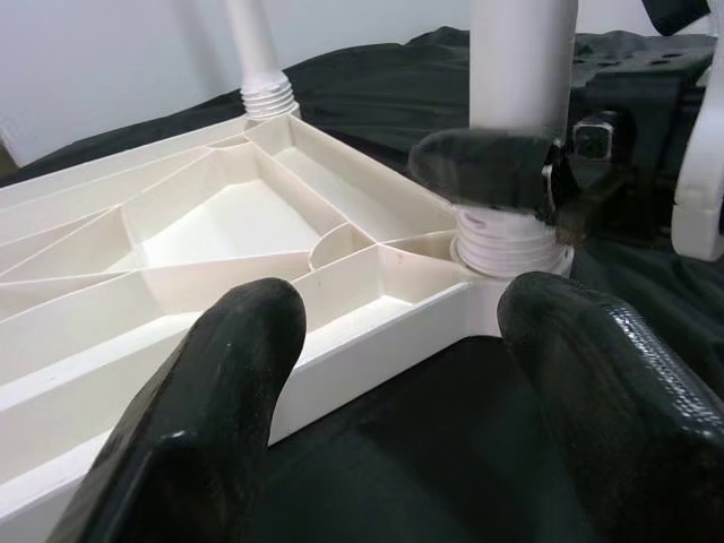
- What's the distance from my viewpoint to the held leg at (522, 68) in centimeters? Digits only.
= 15.6
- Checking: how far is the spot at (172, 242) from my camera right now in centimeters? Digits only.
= 31.7
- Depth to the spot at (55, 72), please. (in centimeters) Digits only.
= 42.1
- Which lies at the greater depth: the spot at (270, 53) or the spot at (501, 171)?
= spot at (270, 53)
